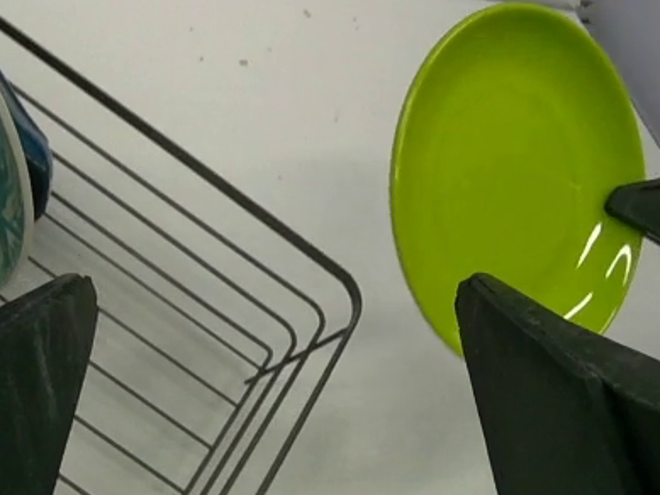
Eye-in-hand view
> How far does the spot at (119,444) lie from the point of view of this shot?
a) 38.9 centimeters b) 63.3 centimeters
a)
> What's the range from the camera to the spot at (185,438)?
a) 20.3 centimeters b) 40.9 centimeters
b)
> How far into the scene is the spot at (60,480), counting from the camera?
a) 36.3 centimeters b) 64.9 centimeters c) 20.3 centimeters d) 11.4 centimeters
a)
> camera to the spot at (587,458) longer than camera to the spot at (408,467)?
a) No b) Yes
a)
